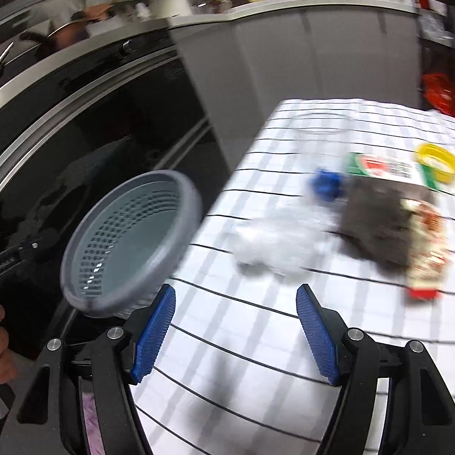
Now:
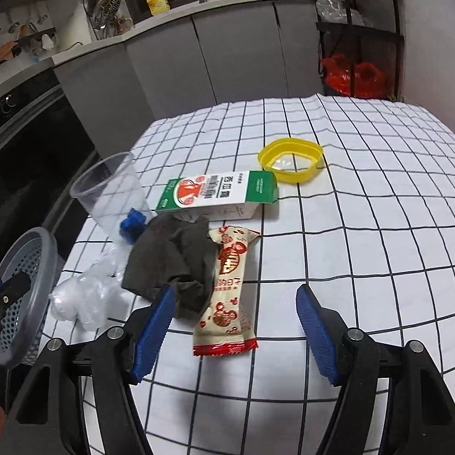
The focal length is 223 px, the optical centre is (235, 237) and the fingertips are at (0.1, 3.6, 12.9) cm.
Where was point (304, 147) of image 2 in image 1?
[443, 154]
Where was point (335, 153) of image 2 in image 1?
out of view
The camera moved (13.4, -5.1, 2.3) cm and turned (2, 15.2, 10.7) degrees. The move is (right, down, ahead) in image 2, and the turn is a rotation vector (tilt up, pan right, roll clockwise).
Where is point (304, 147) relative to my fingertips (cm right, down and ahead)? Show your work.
Same point in image 1: (443, 154)
Lens distortion: too large to triangulate
Depth ≈ 26.0 cm
Right of the camera ≈ 8.8 cm
Down from the camera ≈ -11.6 cm
From the fingertips = (right, down, depth) - fingertips = (8.8, -11.6, 26.0) - (0.1, 3.6, 12.9) = (8.7, -15.2, 13.1) cm
Would the fingertips close on that exact spot? no
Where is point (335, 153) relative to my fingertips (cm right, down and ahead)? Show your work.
Same point in image 1: out of view, so can't triangulate
Depth ≈ 25.8 cm
Right of the camera ≈ 13.1 cm
Down from the camera ≈ -11.1 cm
From the fingertips = (right, down, depth) - fingertips = (13.1, -11.1, 25.8) - (0.1, 3.6, 12.9) = (13.0, -14.7, 12.9) cm
Would the fingertips close on that exact spot? no
